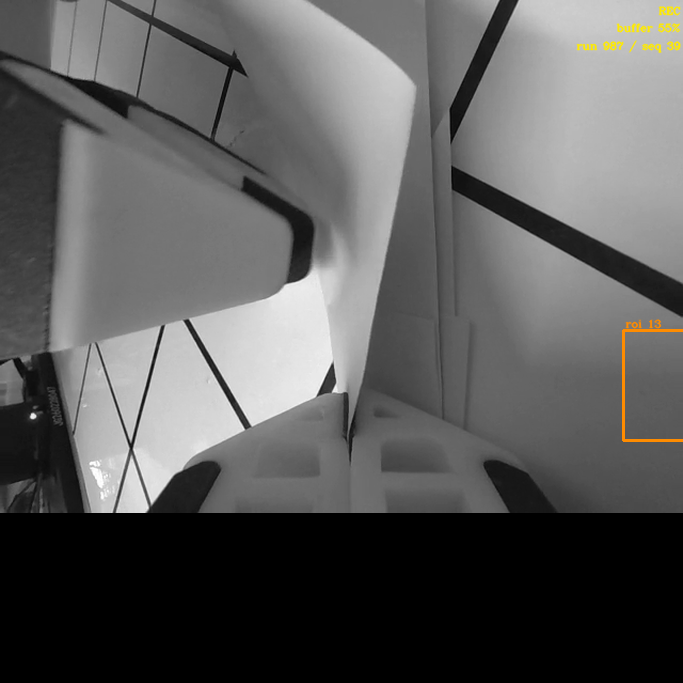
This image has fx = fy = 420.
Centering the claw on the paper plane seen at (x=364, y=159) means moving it zero inches right and two inches up.
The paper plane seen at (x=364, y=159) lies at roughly four inches from the camera.
